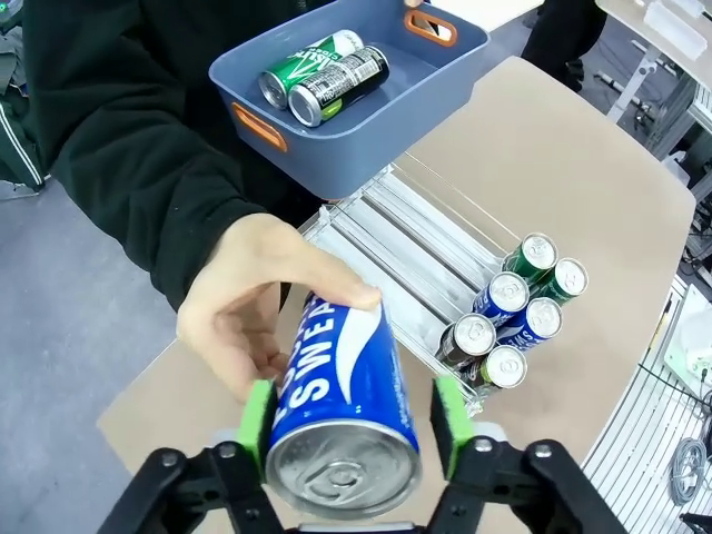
> which one closer to camera, the spot at [255, 514] or the black can near [343, 83]?
spot at [255, 514]
> depth from camera for the blue bin near [335, 167]
Give it in centimetres. Digits only.
34
> Which has the lower depth value, the blue-and-white can near [339, 379] or the green can near [313, 67]?
blue-and-white can
> What's the distance to the spot at [79, 228] from the camera position (centimetres)? Digits only.
162
> Find the distance between the dispenser near [414, 238] and the camera. Give it in centimetres. Digits only.
64
> Not the pixel distance, the real one: how far is the spot at [96, 431] from the spot at [79, 228] (centimetres)? Digits only.
97
> Of the spot at [96, 431] and the spot at [234, 305], is the latter farther from the camera?
nope
> Determine the distance from the black can near [343, 83] to the blue-and-white can near [339, 379]. Give it in centimetres. Digits only.
36
